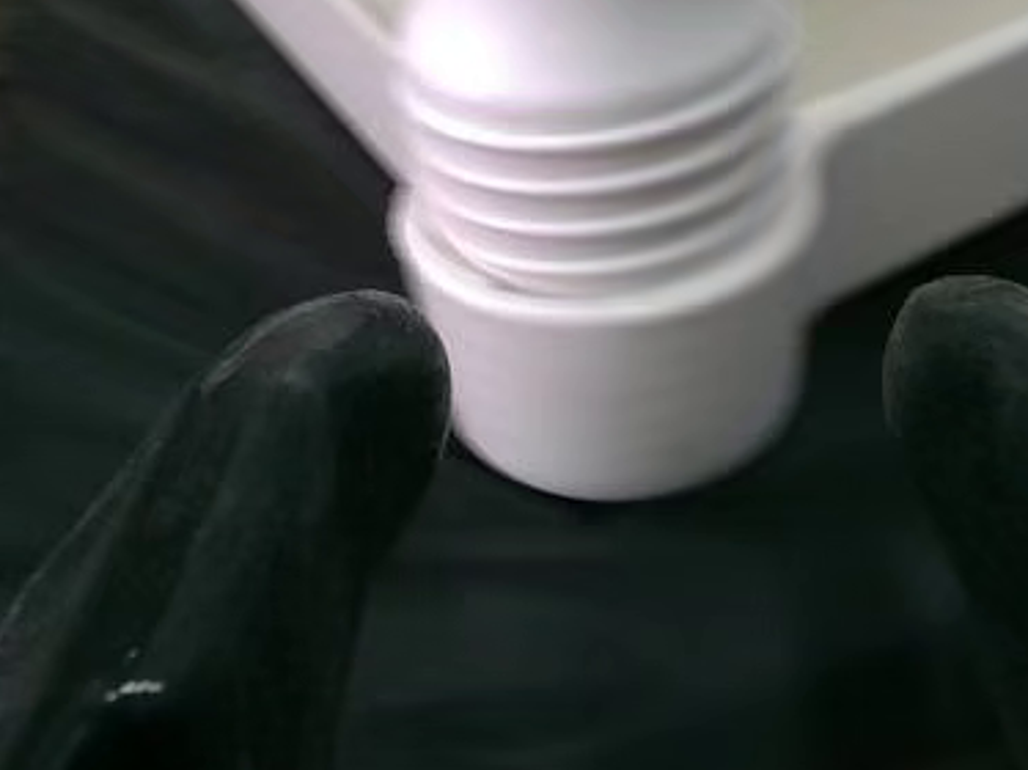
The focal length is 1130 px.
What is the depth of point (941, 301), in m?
0.093
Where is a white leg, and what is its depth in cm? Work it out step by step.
Pixel: (603, 221)
Opposite edges: (408, 53), (787, 37)
Span in the image = sqrt((787 - 408)^2 + (53 - 37)^2) = 379 px
Actual span: about 4.0 cm
Distance = focal length * actual span / span in the image = 1130 * 4.0 / 379 = 11.9 cm
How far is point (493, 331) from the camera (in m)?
0.125
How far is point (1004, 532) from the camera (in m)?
0.081
